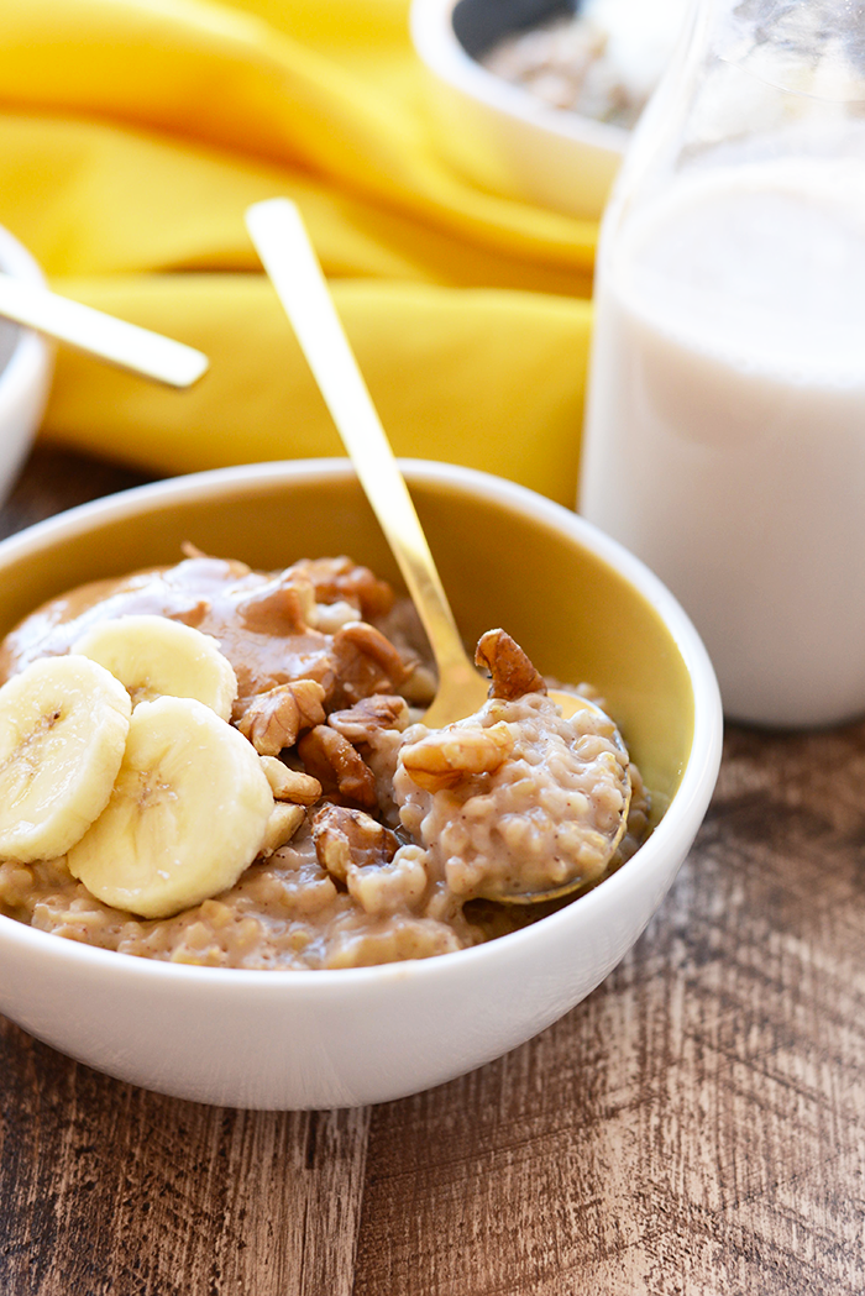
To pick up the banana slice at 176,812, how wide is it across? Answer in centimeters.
Around 3.2 centimeters
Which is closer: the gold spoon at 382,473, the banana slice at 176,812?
The banana slice
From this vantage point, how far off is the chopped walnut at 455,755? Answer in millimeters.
Around 291 millimeters
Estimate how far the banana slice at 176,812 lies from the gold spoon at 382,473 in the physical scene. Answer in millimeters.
Around 91 millimeters
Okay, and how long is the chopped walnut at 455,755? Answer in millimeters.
Around 17 millimeters
